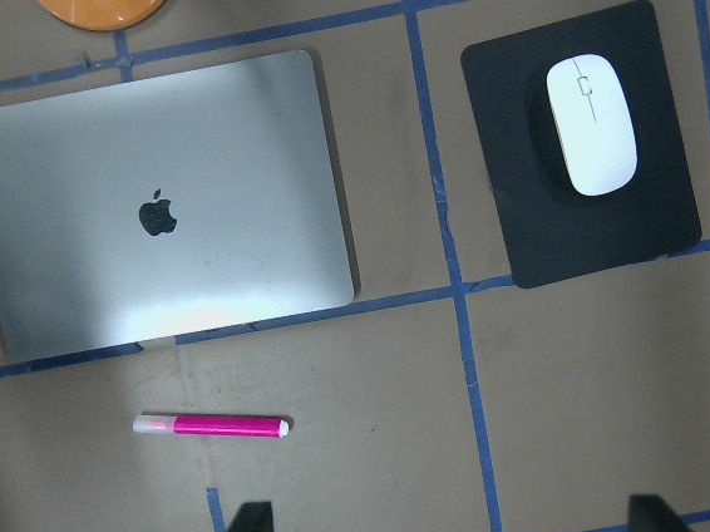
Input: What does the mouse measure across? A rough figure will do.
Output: 6 centimetres
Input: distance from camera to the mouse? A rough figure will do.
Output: 46 centimetres
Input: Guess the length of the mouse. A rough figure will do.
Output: 11 centimetres
